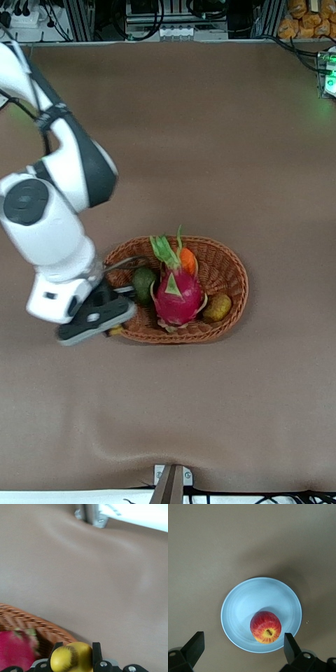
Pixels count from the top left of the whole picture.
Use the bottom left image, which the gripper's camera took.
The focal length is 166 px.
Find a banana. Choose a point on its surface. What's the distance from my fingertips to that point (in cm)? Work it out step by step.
Where the fingertips would meet: pixel (77, 651), depth: about 16.4 cm
Banana: pixel (72, 664), depth: about 11.8 cm
Ahead = object depth - fingertip depth = 11.8 - 16.4 = -4.6 cm
Right of the fingertips: about -0.1 cm
Down from the fingertips: about -0.7 cm
Straight-line distance = sqrt(ahead^2 + right^2 + down^2) = sqrt((-4.6)^2 + (-0.1)^2 + (-0.7)^2) = 4.7 cm
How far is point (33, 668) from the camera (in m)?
0.120
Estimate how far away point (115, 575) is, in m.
0.375
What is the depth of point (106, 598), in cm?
36.6
